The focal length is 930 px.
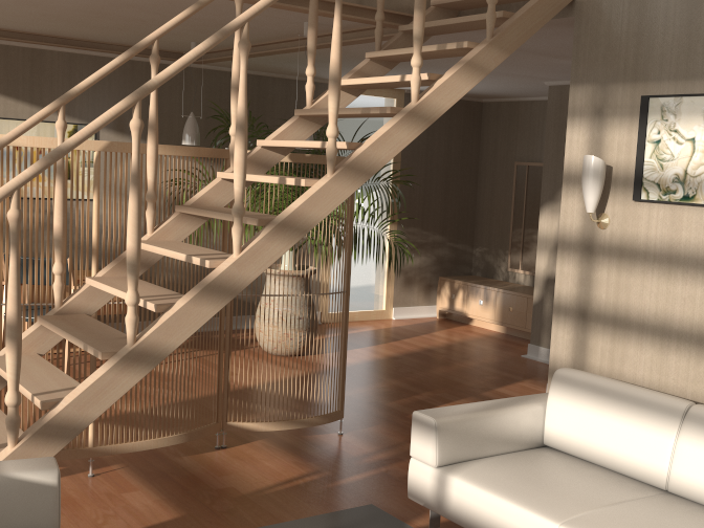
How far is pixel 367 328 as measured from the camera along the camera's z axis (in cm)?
921

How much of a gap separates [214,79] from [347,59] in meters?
1.77

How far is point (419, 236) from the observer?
994 cm

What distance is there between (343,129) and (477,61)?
199 inches

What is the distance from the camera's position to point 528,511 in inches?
132

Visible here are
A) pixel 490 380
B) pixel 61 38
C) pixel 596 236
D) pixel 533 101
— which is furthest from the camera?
pixel 533 101

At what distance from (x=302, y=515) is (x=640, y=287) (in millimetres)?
1887

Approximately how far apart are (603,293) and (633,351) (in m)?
0.32

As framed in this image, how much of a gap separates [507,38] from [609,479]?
208 cm

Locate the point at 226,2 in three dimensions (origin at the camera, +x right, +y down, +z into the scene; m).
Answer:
(-0.71, -1.50, 5.41)

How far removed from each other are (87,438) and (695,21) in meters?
3.83

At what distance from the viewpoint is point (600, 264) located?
14.7ft

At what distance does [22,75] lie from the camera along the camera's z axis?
7.60 m

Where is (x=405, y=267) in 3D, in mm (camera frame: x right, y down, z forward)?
(577, 39, 9881)

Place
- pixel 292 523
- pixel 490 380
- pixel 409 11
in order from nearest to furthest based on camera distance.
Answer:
pixel 292 523 < pixel 409 11 < pixel 490 380

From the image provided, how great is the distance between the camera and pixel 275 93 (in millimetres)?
8812

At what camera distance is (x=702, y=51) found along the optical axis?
397 cm

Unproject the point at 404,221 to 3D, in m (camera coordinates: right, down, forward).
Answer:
(0.56, -0.45, 9.81)

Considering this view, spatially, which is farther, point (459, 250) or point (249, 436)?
point (459, 250)

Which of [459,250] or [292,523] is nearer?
[292,523]

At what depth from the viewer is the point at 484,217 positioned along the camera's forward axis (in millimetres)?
10202

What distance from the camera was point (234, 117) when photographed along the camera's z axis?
470cm
